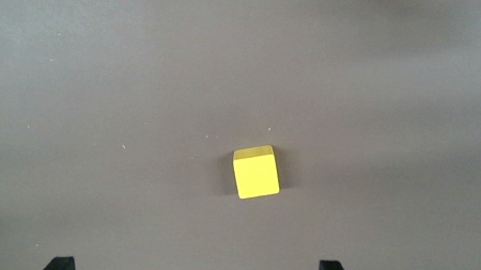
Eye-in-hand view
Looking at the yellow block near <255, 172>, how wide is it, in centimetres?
5.0 cm.
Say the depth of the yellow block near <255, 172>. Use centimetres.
48.7 cm.
